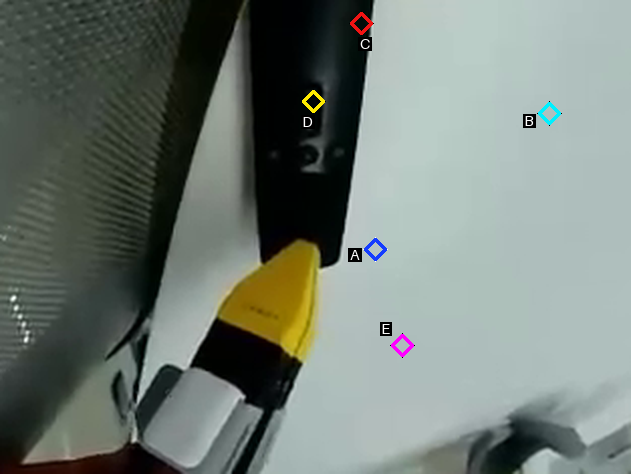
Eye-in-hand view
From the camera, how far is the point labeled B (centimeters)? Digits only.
15.8
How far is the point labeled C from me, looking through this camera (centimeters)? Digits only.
11.1
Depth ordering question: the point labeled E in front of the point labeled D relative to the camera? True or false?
false
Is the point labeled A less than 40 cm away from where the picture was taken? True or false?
true
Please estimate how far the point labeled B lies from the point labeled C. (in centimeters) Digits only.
10.0
